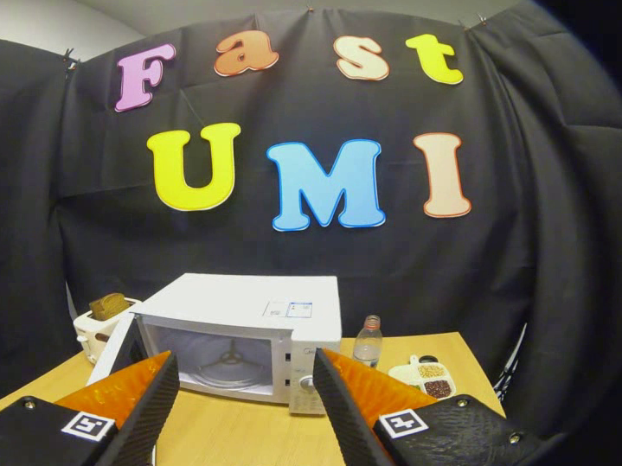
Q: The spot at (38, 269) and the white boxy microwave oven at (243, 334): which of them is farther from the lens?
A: The spot at (38, 269)
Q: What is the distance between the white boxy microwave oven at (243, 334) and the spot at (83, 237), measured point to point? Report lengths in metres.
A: 0.844 m
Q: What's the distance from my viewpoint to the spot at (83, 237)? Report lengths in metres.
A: 0.791 m
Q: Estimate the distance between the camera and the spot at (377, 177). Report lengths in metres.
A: 0.813 m
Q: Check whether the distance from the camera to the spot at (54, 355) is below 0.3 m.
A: Nope
